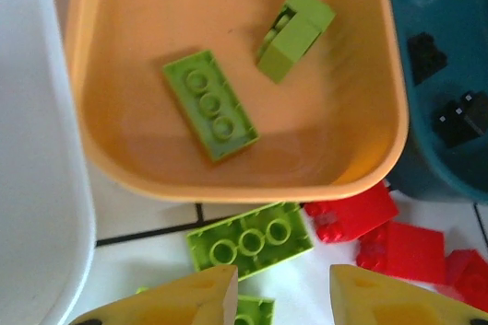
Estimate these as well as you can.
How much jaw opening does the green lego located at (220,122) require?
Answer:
32 millimeters
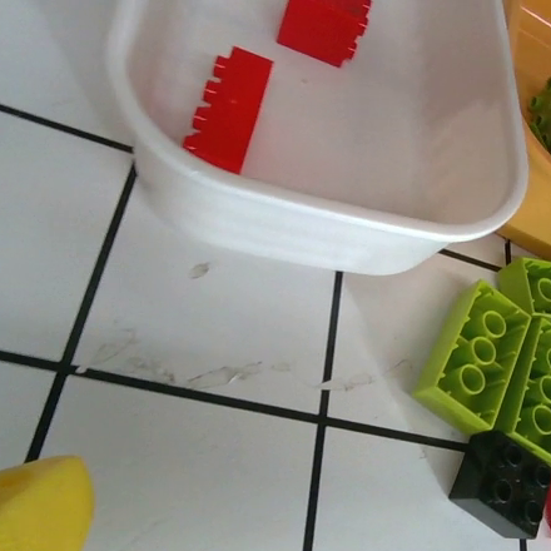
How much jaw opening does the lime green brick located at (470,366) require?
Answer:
35 millimeters
